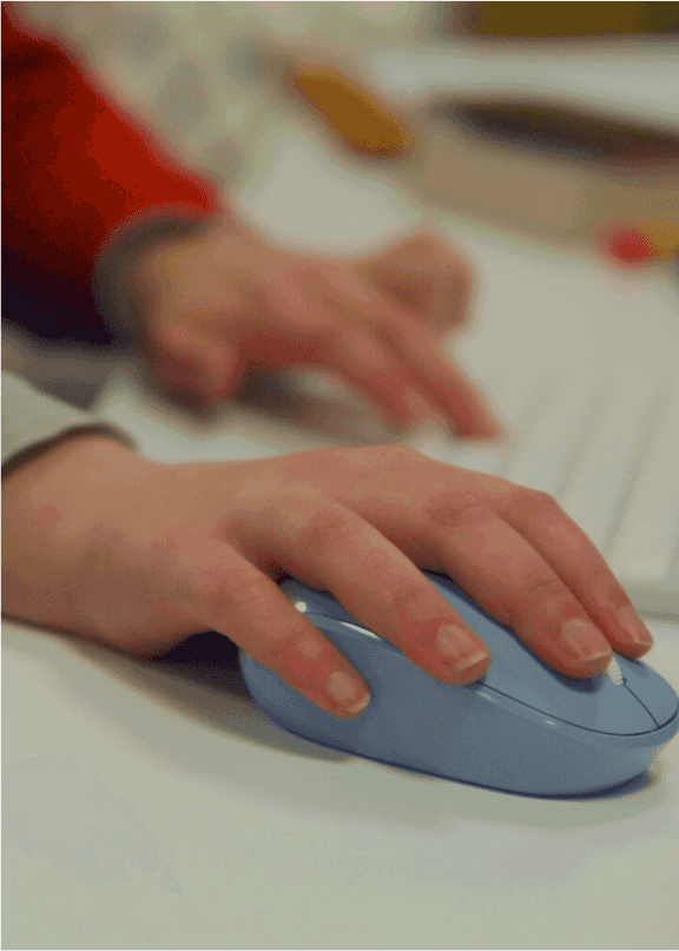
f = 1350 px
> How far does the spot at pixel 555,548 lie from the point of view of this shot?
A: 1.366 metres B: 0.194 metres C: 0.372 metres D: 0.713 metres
C
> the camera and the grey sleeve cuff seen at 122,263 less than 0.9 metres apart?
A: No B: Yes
B
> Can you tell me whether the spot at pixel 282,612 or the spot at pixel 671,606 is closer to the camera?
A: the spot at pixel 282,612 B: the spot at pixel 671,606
A
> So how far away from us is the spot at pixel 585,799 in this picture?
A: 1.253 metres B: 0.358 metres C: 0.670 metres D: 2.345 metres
B
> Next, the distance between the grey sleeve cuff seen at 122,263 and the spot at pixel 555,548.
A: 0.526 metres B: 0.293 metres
B
